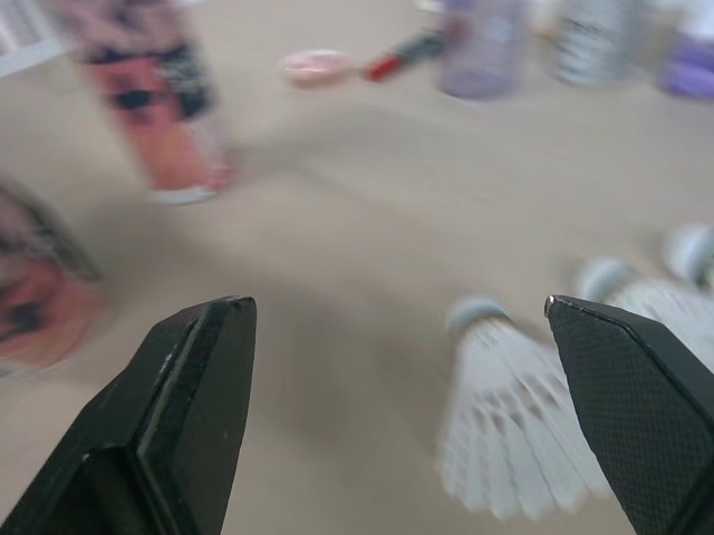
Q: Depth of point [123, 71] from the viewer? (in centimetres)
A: 25.0
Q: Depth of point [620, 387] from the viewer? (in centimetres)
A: 7.4
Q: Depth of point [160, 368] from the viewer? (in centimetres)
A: 6.4
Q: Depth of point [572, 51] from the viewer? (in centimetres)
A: 36.2
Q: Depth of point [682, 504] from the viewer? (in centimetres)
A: 6.0
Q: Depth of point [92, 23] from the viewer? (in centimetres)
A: 23.3
